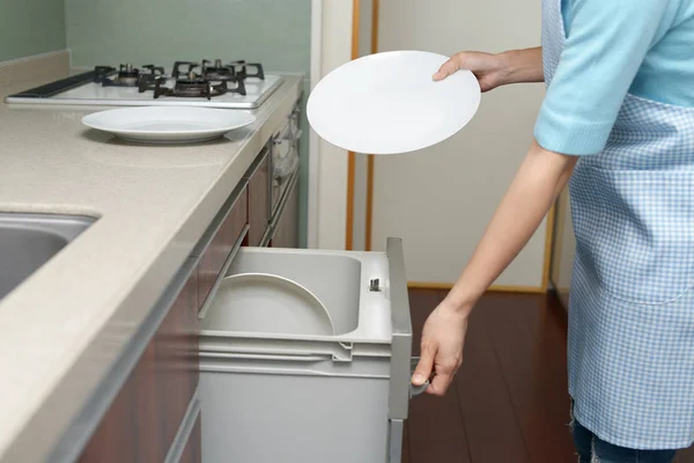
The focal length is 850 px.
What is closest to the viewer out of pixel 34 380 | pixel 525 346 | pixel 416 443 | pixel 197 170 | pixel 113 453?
pixel 34 380

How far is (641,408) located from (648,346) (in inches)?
3.5

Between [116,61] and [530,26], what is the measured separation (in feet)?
5.11

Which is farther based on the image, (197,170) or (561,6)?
(197,170)

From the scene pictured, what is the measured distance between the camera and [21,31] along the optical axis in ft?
7.11

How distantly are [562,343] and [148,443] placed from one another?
2260 mm

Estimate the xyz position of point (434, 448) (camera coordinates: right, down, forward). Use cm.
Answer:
(22, 56, 218)

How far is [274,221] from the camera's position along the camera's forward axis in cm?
202

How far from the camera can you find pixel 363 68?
59.7 inches

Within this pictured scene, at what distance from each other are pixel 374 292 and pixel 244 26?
1427mm

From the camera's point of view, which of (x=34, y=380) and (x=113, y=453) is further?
(x=113, y=453)

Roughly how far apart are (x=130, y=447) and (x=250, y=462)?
0.44 metres

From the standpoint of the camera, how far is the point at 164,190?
1.06 m

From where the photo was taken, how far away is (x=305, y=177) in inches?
101

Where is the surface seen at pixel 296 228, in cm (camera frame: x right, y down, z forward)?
(-15, -1, 258)

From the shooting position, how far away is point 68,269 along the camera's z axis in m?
0.74

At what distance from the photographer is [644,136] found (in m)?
1.03

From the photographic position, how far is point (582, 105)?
909 mm

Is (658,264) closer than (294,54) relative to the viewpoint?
Yes

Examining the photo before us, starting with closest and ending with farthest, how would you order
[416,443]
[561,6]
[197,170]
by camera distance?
[561,6] → [197,170] → [416,443]

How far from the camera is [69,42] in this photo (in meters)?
2.50

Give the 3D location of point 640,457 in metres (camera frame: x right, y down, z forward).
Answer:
(0.40, 0.31, 1.15)

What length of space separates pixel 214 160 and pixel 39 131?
0.42 meters
